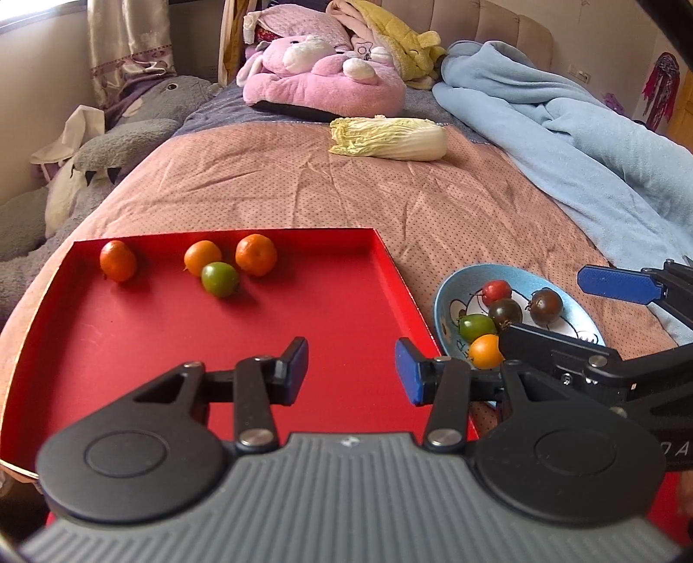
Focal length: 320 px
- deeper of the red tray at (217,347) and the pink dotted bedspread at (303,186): The pink dotted bedspread.
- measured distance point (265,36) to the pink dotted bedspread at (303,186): 40 in.
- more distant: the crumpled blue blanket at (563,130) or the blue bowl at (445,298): The crumpled blue blanket.
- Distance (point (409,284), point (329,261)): 3 in.
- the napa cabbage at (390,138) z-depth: 20 in.
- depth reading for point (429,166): 21 in.
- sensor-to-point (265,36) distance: 40 in.
